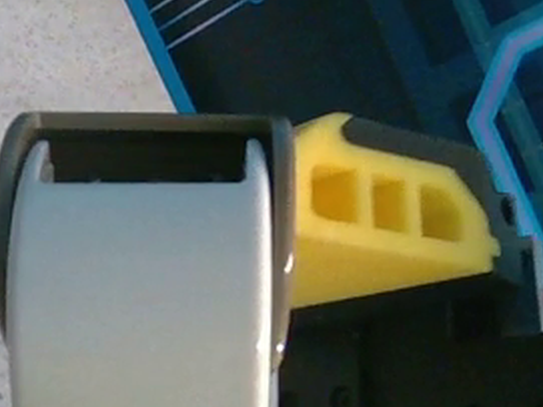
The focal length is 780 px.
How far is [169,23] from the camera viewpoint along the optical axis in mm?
737

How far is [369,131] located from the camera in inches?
5.84

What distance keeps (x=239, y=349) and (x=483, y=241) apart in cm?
10.3

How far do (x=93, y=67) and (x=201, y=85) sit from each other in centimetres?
16.4

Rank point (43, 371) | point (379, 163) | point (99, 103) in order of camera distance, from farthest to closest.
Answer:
point (99, 103), point (379, 163), point (43, 371)

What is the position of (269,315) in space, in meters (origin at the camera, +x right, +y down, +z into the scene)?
(0.000, 0.009, 0.065)

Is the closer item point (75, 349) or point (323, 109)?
point (75, 349)

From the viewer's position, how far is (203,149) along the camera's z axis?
7.5cm

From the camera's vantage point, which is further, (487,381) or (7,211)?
(487,381)

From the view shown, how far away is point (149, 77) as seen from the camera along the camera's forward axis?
0.663 metres

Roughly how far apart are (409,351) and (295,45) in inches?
21.65

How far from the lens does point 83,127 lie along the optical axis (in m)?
0.074

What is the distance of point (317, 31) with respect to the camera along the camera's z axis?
0.695 metres

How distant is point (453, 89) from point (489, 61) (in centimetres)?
3.3

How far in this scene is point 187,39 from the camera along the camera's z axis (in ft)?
2.409

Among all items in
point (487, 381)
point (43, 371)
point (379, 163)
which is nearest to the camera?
point (43, 371)

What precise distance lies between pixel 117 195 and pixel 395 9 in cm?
63.9

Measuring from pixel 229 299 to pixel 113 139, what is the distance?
0.84 inches

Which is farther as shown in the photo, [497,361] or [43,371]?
[497,361]

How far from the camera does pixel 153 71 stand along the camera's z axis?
2.217 ft

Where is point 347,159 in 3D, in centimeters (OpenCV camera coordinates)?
(1.3, -0.7, 14.3)

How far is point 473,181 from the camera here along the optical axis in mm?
161

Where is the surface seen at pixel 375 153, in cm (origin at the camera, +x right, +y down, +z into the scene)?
(1.8, -0.9, 14.7)
